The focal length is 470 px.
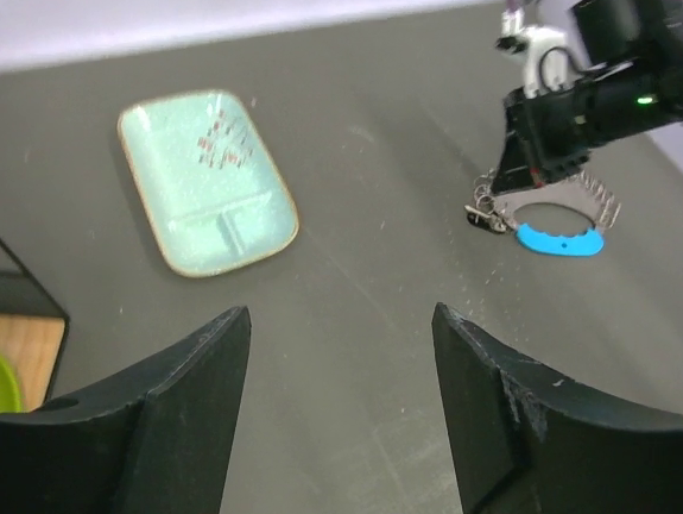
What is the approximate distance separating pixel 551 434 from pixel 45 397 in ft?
1.345

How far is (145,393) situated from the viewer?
0.078 metres

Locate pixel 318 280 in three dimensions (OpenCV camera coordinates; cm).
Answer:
(-2.3, 2.3, 46.9)

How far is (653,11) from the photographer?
0.343 metres

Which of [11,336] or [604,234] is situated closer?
[11,336]

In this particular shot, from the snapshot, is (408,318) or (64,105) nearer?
(408,318)

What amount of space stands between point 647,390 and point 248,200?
1.514ft

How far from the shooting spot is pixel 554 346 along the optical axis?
48.6cm

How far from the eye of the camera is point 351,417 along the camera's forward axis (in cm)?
41.1

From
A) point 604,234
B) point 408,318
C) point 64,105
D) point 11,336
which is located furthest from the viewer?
point 604,234

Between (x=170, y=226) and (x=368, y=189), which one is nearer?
(x=170, y=226)

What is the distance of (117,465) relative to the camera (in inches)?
2.47

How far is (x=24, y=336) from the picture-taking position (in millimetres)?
375

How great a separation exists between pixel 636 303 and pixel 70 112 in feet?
2.216

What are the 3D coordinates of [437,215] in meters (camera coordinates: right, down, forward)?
(0.111, -0.047, 0.538)

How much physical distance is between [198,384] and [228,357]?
0.023 meters

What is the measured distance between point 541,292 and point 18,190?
554 mm

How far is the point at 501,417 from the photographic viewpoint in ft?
0.275

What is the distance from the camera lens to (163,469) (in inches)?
3.08

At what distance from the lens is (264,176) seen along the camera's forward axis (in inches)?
19.51

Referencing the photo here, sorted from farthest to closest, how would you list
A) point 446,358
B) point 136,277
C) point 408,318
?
point 408,318 > point 136,277 > point 446,358

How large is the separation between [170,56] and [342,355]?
42.9cm

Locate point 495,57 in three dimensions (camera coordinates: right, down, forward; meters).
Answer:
(0.236, -0.304, 0.707)
